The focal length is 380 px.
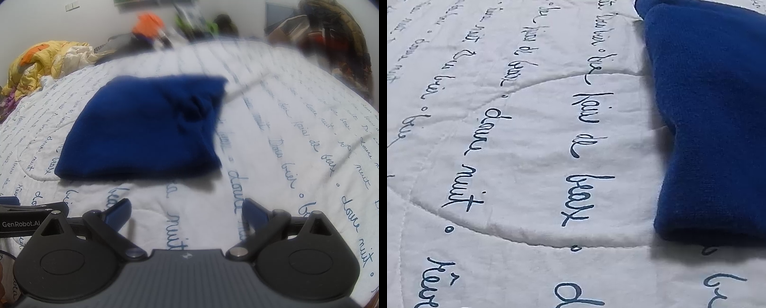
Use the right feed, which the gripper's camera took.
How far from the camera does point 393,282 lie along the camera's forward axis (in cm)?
16.0

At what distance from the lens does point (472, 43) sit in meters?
0.355

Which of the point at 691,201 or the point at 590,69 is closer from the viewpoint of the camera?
the point at 691,201

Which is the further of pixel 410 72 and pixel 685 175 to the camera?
pixel 410 72

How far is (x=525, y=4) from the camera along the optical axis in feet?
1.416

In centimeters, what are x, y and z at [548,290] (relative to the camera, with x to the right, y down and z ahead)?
(-1.3, 5.7, 15.3)

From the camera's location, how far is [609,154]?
0.212 meters

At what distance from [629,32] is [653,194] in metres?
0.205

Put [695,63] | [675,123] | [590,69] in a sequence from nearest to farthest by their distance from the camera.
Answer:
1. [675,123]
2. [695,63]
3. [590,69]

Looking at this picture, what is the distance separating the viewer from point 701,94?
19.0 centimetres

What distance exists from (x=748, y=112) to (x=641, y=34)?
0.584ft

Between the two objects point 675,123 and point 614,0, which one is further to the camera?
point 614,0

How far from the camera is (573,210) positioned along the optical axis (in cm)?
18.5

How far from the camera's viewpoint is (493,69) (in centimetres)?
30.6

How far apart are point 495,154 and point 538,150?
0.026 metres

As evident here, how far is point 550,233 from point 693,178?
0.071 metres

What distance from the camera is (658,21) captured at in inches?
10.02

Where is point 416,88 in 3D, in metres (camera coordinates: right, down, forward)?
(-0.135, -0.060, 0.299)

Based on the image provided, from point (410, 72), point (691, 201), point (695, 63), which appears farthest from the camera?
point (410, 72)

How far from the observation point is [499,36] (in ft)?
1.178

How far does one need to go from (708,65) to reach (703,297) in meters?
0.128

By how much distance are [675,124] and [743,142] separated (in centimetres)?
3.5

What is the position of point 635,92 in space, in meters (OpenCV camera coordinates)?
(0.040, -0.044, 0.259)
